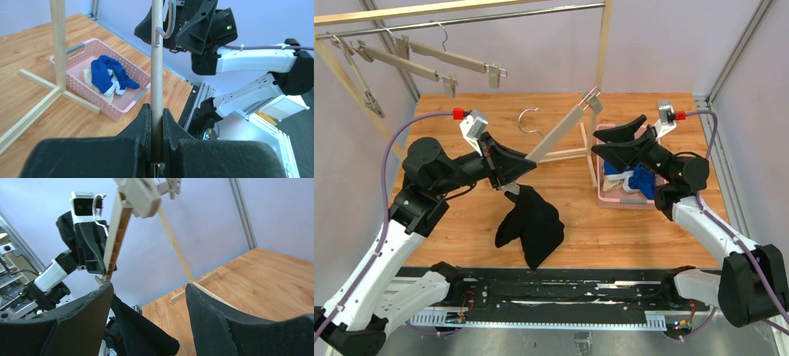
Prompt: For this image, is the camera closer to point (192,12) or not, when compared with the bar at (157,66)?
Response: No

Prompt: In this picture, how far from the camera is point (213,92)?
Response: 873 millimeters

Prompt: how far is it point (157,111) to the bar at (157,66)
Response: 36 millimeters

